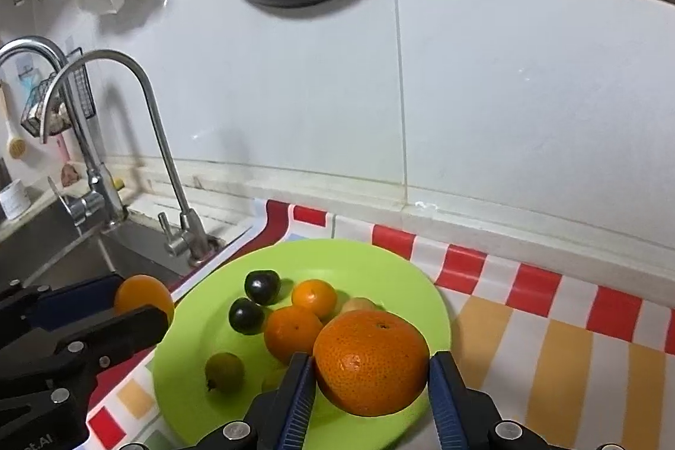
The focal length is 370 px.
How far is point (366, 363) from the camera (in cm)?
11.0
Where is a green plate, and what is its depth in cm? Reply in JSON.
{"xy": [341, 440], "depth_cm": 18.6}
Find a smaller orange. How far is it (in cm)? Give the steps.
Pixel: (314, 295)
Edges: (295, 285), (335, 306)
Size in the image = √((335 − 295)² + (306 − 285)²) = 45 px
Real size ≈ 3.4 cm
Depth = focal length × real size / size in the image = 370 × 3.4 / 45 = 28.0 cm
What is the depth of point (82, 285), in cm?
14.1
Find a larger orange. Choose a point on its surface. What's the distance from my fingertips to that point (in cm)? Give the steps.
Where the fingertips would meet: at (375, 363), depth ≈ 12.9 cm
Larger orange: at (371, 357), depth ≈ 11.1 cm
Forward = object depth − fingertip depth = 11.1 − 12.9 = -1.8 cm
Right of the fingertips ≈ -0.1 cm
Down from the fingertips ≈ -0.7 cm
Straight-line distance = √(forward² + right² + down²) = √((-1.8)² + (-0.1)² + (-0.7)²) = 1.9 cm
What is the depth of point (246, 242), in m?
0.386
